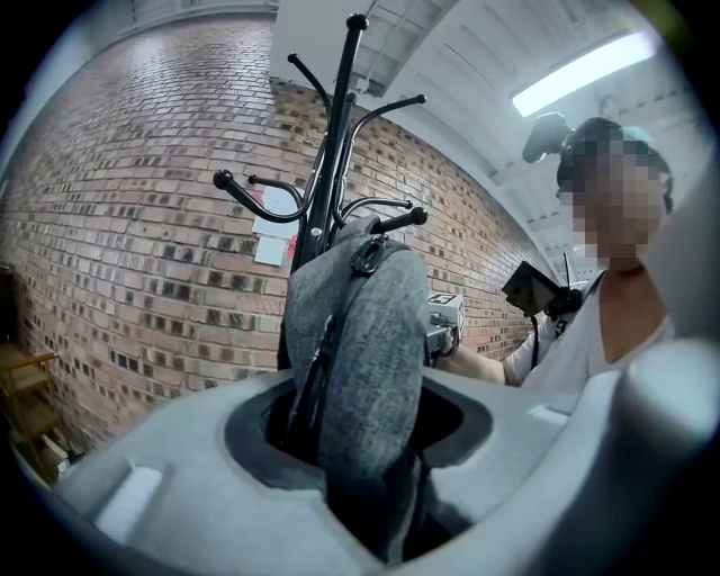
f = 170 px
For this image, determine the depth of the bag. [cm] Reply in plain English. That's 6.9 cm.
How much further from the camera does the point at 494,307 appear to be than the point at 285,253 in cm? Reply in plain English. Close to 53.6 cm.
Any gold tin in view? no
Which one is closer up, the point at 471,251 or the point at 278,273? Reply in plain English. Pretty sure it's the point at 278,273.
